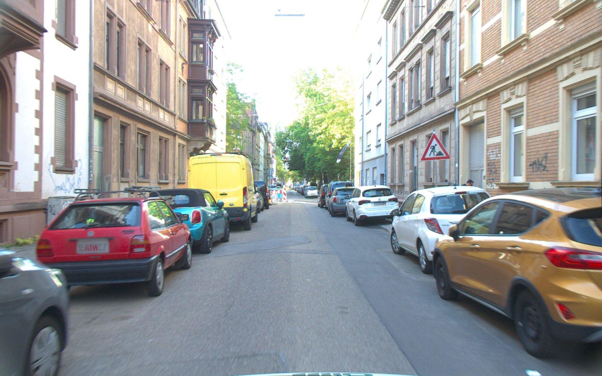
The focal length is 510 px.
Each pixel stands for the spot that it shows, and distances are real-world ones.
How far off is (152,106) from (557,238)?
1996 cm

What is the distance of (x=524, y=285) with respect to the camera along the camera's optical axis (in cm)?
511

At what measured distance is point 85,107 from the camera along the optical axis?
48.8 feet

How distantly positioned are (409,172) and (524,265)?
20894 millimetres

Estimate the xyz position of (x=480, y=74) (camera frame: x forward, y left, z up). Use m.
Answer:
(16.07, -5.54, 3.34)

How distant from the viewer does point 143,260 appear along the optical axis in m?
6.64

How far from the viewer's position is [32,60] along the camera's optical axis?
11513 mm

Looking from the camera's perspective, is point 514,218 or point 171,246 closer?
point 514,218

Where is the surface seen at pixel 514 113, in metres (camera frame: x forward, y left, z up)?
(14.03, -5.79, 1.88)

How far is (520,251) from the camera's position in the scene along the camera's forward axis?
5086mm

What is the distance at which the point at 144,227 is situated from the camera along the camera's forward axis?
670 centimetres

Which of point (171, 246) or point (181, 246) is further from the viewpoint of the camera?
point (181, 246)

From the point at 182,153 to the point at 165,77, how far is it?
5.27 m

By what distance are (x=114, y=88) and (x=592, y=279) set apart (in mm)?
16297

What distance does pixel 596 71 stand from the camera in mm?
9959

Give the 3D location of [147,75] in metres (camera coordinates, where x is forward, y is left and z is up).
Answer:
(21.85, 6.84, 4.52)

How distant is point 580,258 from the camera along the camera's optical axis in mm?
4382

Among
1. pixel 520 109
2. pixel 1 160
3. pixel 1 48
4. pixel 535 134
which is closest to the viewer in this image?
pixel 1 48

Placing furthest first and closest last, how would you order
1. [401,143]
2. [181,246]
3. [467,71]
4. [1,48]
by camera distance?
1. [401,143]
2. [467,71]
3. [1,48]
4. [181,246]

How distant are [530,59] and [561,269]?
978 centimetres

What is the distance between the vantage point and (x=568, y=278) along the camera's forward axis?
433 centimetres

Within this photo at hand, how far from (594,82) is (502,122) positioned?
13.4 ft

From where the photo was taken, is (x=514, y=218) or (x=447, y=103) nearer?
(x=514, y=218)
